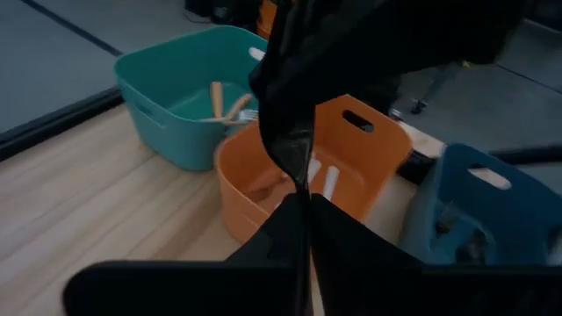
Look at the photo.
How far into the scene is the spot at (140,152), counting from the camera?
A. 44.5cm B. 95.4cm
A. 44.5cm
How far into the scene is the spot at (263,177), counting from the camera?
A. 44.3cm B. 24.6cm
A. 44.3cm
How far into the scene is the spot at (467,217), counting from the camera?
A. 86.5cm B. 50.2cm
B. 50.2cm
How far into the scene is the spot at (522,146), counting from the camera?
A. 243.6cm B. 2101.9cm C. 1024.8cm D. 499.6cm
A. 243.6cm
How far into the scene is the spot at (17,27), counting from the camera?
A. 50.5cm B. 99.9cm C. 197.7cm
C. 197.7cm
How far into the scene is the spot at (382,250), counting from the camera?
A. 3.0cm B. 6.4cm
B. 6.4cm
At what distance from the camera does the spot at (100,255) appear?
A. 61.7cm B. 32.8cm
B. 32.8cm
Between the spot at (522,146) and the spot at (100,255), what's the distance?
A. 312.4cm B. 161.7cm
A. 312.4cm
